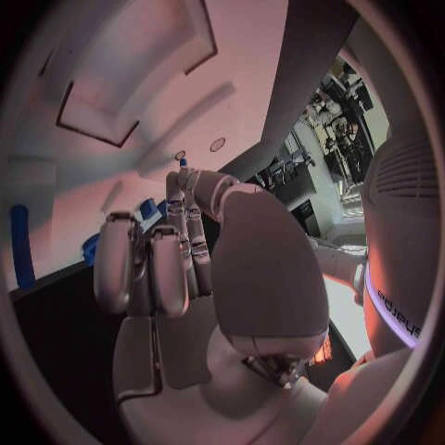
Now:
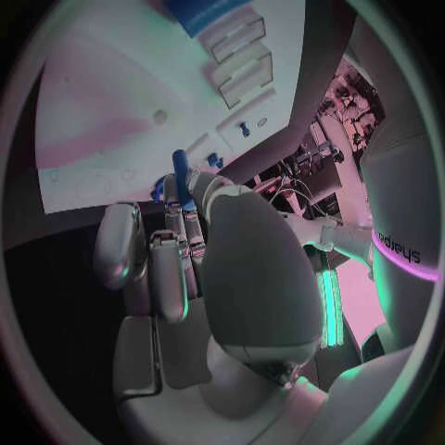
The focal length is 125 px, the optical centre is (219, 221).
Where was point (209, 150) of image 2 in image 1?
[140, 198]
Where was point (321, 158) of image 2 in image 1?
[294, 166]
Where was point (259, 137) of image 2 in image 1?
[218, 163]
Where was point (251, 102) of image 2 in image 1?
[188, 115]
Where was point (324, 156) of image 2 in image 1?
[298, 163]
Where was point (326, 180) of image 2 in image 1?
[300, 187]
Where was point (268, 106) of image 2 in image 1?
[225, 117]
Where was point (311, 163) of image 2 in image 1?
[284, 172]
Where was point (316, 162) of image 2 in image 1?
[289, 170]
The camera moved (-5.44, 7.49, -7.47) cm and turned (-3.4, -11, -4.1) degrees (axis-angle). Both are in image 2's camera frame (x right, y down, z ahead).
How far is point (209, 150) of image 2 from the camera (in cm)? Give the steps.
In image 1: (140, 198)
Lens distortion: too large to triangulate
Estimated depth ≈ 23.7 cm
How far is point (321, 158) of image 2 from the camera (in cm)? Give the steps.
In image 1: (294, 166)
Lens distortion: too large to triangulate
Estimated depth ≈ 108.7 cm
